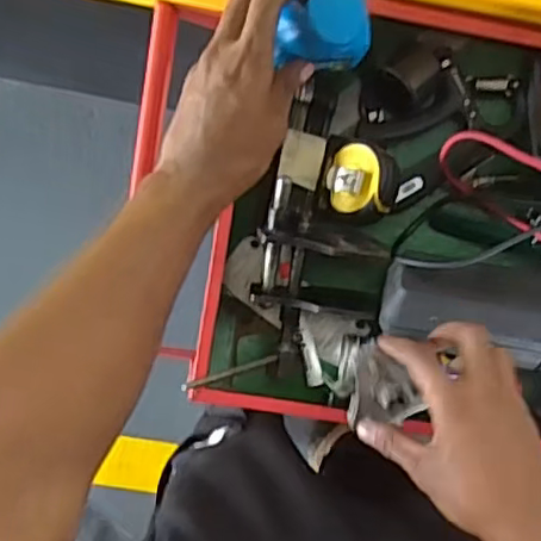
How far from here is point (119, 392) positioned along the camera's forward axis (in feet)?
1.207

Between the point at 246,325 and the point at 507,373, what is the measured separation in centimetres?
25.3

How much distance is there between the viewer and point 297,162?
2.090 ft

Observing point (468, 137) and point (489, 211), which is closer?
point (468, 137)

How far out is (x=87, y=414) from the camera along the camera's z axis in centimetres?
34.2

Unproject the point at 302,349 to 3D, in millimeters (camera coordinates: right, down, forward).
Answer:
(29, 72, 655)

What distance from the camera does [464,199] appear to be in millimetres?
656

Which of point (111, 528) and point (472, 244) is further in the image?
point (472, 244)

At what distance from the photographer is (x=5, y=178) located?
58.45 inches

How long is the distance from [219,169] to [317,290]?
0.666 ft

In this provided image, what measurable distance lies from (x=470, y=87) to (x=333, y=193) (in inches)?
6.00

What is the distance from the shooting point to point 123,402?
1.222 ft

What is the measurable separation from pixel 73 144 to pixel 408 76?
961mm

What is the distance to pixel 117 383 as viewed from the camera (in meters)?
0.365

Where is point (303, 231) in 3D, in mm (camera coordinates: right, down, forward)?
(29, -31, 615)

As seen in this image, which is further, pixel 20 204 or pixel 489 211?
pixel 20 204

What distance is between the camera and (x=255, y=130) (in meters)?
0.509

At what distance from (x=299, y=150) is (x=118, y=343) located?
31.7cm

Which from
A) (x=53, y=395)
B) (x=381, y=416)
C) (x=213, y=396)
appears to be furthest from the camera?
(x=213, y=396)

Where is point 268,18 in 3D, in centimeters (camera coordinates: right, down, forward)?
(0.1, -16.2, 50.3)

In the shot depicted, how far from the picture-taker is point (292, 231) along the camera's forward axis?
60.5cm

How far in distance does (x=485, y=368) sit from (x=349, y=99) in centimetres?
28.2

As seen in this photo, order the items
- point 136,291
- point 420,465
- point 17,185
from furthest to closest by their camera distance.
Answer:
point 17,185
point 420,465
point 136,291
